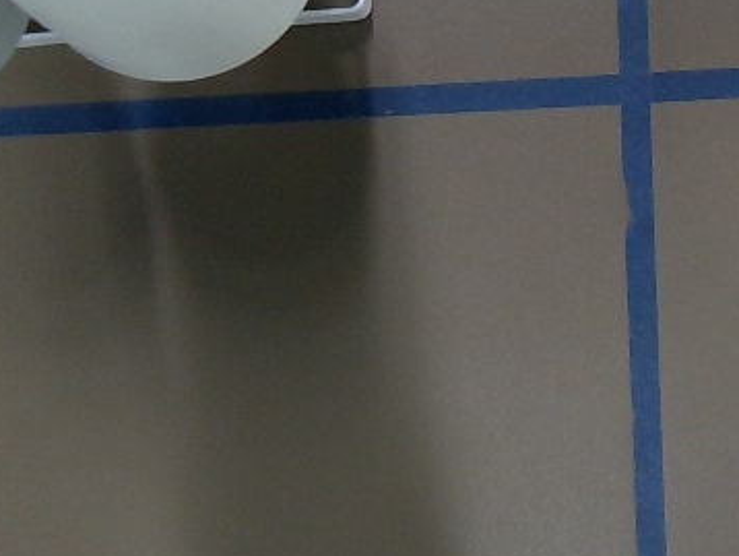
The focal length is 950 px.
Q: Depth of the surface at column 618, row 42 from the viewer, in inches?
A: 11.9 in.
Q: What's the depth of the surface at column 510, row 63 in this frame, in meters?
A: Estimated at 0.309 m.
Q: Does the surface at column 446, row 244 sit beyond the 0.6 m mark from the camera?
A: No
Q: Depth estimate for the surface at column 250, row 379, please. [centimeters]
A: Close to 33.6 cm.
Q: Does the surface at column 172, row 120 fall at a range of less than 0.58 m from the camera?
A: Yes
